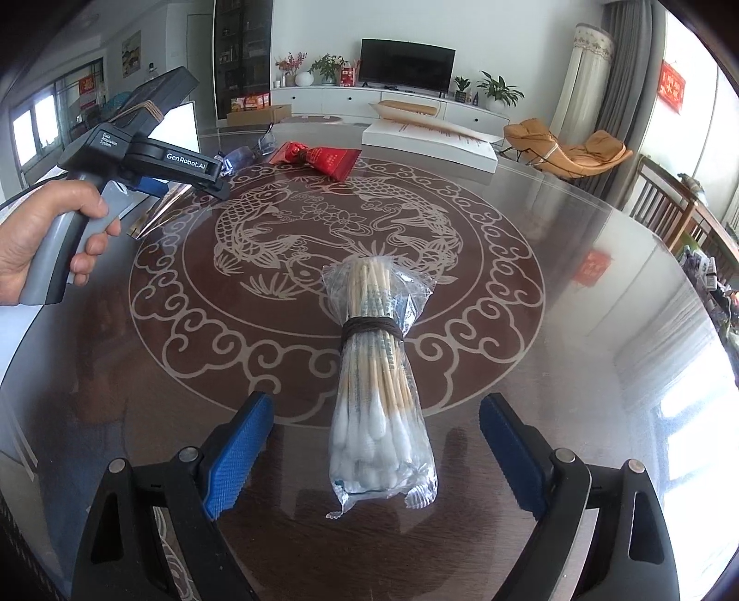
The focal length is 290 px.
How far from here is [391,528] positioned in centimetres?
9.4

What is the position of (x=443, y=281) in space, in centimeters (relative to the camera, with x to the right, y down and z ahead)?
(4.7, -2.5, 19.0)

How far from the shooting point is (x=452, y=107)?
2.00 m

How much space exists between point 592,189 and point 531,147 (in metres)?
0.86

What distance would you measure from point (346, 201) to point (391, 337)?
175 millimetres

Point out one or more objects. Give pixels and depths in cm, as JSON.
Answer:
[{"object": "table", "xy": [578, 324], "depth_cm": 17.8}, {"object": "red packet", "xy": [319, 157], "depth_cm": 27.5}]

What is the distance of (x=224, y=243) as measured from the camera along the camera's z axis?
197mm

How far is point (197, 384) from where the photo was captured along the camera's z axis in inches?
4.93

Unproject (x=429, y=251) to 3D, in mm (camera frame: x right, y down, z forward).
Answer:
(42, -50, 210)

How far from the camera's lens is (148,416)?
0.11 m

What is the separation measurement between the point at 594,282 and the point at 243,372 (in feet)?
1.00

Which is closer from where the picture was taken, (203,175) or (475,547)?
(475,547)

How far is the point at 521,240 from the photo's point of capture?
0.24 metres

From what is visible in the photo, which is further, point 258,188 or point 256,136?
point 256,136

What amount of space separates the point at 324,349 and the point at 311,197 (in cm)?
16.9

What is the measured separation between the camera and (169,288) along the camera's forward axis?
164 millimetres

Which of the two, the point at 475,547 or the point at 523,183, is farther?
the point at 523,183

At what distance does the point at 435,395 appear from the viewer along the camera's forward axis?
136 millimetres
